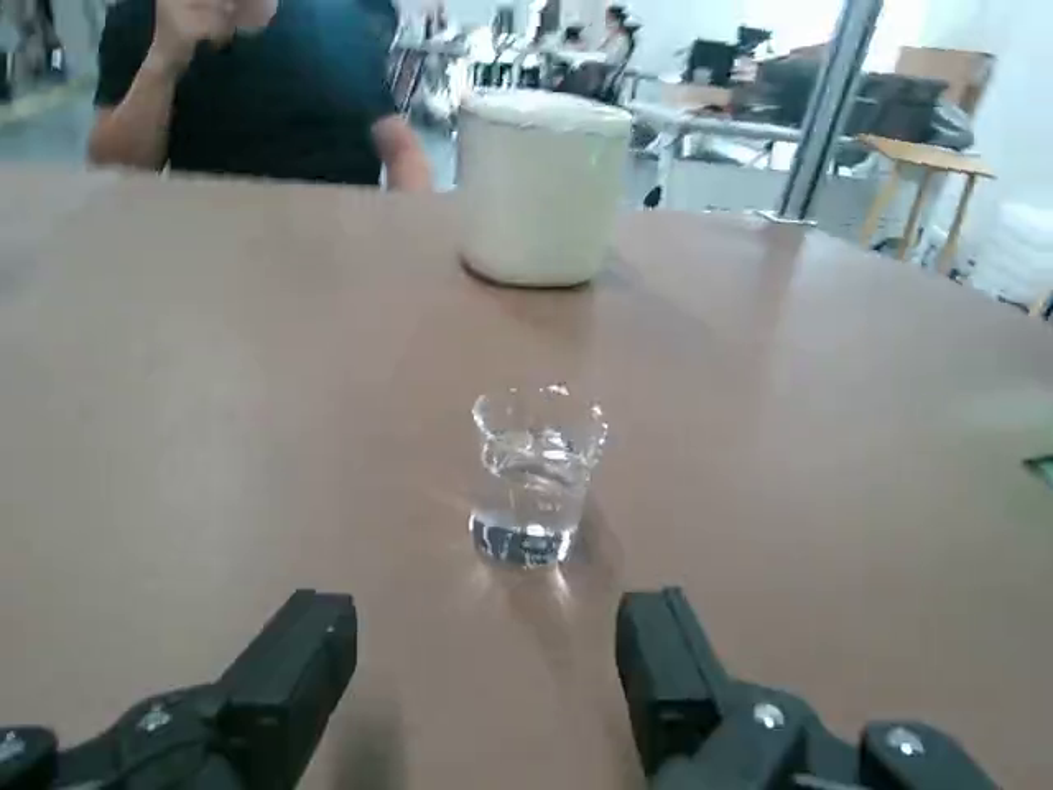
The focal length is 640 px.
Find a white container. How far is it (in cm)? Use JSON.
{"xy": [543, 155], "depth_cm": 46.0}
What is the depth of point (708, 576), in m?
0.262
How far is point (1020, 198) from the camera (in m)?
3.077
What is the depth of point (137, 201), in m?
0.591
